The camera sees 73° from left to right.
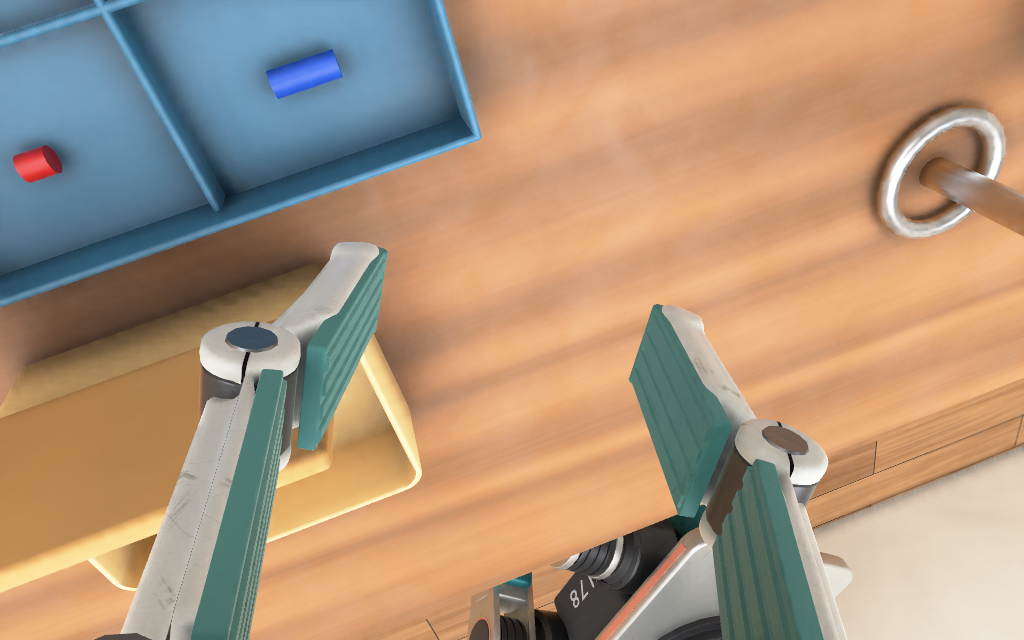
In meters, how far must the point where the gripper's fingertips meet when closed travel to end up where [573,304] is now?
0.168

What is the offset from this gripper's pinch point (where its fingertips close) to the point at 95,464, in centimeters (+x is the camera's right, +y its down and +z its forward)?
(-11.3, 3.3, 1.4)

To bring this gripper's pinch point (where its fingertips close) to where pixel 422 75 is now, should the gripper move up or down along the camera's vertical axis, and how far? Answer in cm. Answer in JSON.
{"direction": "up", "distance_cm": 9.8}

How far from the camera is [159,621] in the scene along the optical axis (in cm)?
7.7

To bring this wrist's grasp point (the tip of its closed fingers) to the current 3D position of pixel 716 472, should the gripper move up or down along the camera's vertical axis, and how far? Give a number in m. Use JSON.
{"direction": "down", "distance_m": 0.026}

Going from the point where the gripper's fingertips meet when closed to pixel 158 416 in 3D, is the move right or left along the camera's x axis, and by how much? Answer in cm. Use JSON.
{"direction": "left", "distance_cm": 10.4}

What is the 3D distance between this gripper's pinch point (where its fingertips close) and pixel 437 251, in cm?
13.9

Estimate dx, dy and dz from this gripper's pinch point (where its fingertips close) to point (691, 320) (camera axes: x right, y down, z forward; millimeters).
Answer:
(46, -6, 5)

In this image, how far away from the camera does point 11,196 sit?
0.800 ft

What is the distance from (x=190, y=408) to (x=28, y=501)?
44 mm

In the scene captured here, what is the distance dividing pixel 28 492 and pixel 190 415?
1.72 inches

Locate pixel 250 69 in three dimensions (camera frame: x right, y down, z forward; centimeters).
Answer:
(-9.2, -8.8, 24.2)

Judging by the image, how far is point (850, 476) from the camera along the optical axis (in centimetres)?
178.4

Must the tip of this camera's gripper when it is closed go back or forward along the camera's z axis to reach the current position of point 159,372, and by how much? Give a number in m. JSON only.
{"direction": "forward", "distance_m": 0.060}

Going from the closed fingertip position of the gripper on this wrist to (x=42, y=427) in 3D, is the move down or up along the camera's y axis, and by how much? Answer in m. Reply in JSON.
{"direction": "down", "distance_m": 0.028}

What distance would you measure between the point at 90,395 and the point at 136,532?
0.321 feet

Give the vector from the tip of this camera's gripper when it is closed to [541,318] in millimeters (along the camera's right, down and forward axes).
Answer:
(14, -7, 164)

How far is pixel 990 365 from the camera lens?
0.449m

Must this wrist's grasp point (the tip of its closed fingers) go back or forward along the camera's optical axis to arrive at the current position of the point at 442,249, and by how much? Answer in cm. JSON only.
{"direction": "forward", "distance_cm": 13.1}

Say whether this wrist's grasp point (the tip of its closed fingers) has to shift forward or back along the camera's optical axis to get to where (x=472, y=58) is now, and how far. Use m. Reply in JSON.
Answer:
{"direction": "forward", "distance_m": 0.090}
